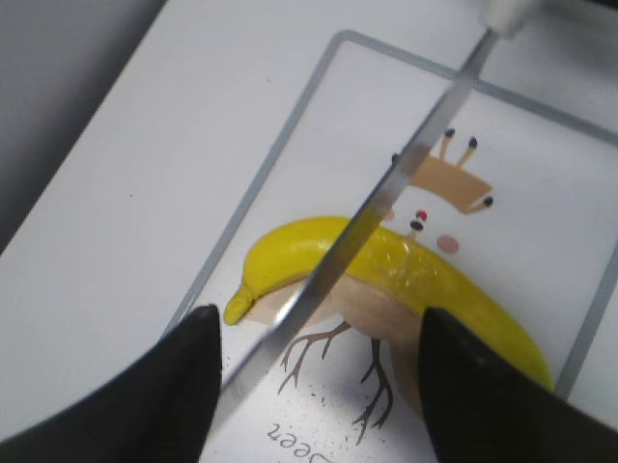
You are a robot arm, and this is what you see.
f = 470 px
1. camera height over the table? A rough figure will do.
about 29 centimetres
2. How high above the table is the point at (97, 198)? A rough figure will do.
about 0 centimetres
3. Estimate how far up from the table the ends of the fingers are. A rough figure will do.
about 17 centimetres
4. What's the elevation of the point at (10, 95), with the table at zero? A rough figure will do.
about 2 centimetres
